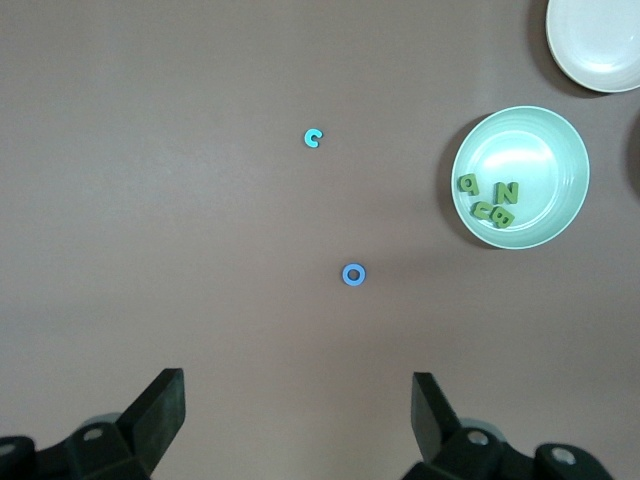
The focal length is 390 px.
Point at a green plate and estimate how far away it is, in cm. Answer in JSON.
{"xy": [531, 145], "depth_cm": 55.0}
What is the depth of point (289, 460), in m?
0.61
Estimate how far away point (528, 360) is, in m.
0.60
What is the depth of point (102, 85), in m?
0.52
